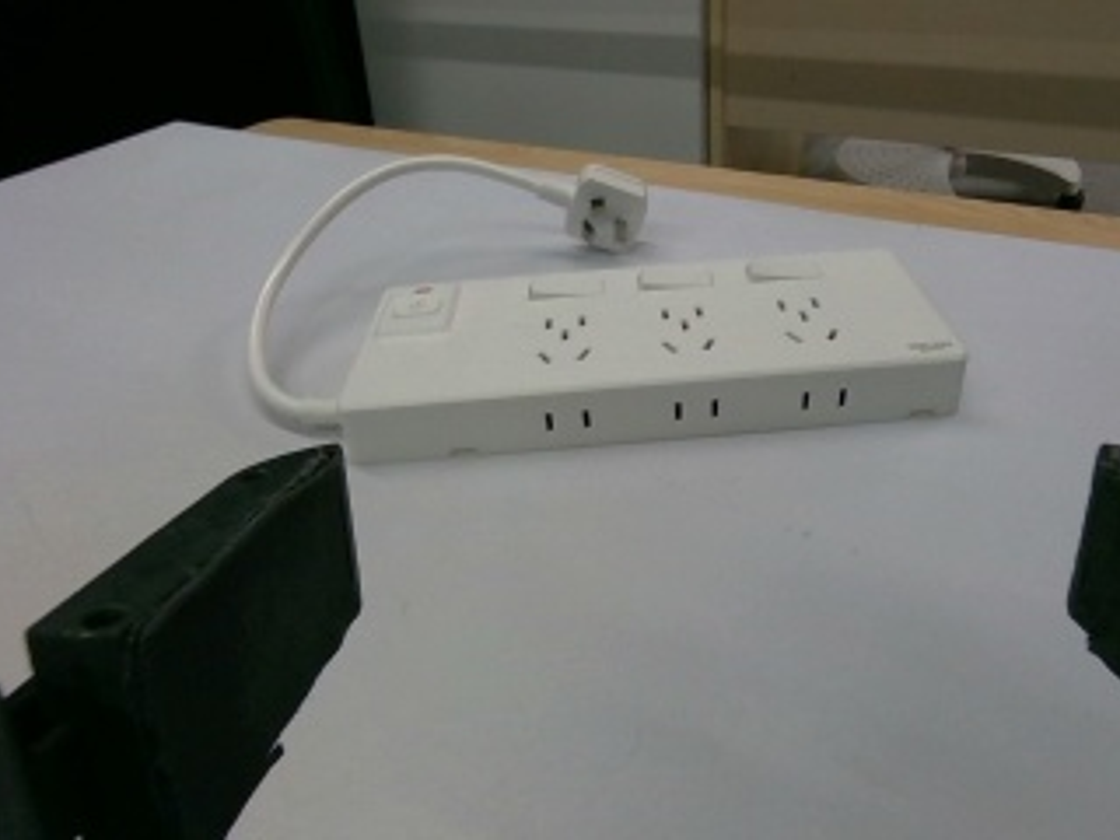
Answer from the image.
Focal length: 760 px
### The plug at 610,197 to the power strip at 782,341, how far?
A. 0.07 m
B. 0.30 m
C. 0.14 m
C

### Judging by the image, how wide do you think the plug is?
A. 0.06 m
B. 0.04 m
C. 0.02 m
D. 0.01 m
B

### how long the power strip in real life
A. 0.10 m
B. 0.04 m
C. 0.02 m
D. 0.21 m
D

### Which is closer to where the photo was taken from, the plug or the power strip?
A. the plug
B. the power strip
B

